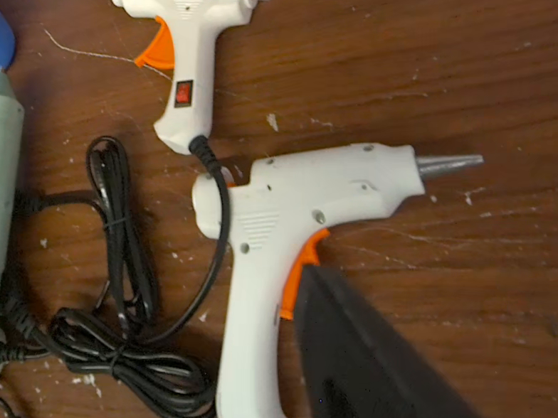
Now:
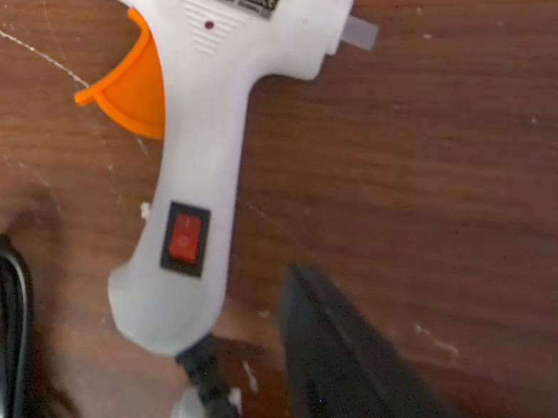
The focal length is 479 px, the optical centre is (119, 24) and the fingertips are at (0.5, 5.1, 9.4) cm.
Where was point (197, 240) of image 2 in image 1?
[188, 91]
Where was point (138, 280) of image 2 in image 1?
[167, 118]
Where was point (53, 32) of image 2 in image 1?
[124, 46]
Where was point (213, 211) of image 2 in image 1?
[195, 80]
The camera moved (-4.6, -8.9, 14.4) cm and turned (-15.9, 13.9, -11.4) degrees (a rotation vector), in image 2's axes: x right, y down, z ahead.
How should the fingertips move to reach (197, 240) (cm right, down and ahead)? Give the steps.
Same point in image 1: (188, 91)
Lens distortion: small
Corrected for the turn = (188, 91) rotated by (15.9, -13.9, 11.4) degrees = (70, -42)
Shift in y = -42 - 240 = -282 px
Pixels from centre = -42 - 24 = -66 px
Depth = (focal length · move down - pixels from centre · move ahead) / shift = (479 · (-8.9) - (-66) · 14.4) / (-282) = (-4263.1 - (-950.4)) / (-282) = -3312.7 / (-282) = 11.7 cm
Right of the camera ≈ 1.9 cm
Down from the camera ≈ 4.9 cm
From the fingertips = (right, down, depth) - fingertips = (1.9, 4.9, 11.7) - (0.5, 5.1, 9.4) = (1.4, -0.2, 2.3) cm
Would closing now pinch that exact spot? no
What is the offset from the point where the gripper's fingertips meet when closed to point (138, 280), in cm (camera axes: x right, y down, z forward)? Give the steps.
Same point in image 1: (167, 118)
Lens distortion: small
Corrected for the turn = (167, 118) rotated by (15.9, -13.9, 11.4) degrees = (44, -20)
Shift in y = -20 - 280 = -300 px
Pixels from centre = -20 - 24 = -44 px
Depth = (focal length · move down - pixels from centre · move ahead) / shift = (479 · (-8.9) - (-44) · 14.4) / (-300) = (-4263.1 - (-633.6)) / (-300) = -3629.5 / (-300) = 12.1 cm
Right of the camera ≈ 0.5 cm
Down from the camera ≈ 6.0 cm
From the fingertips = (right, down, depth) - fingertips = (0.5, 6.0, 12.1) - (0.5, 5.1, 9.4) = (0.0, 0.9, 2.7) cm
Would closing now pinch that exact spot? no
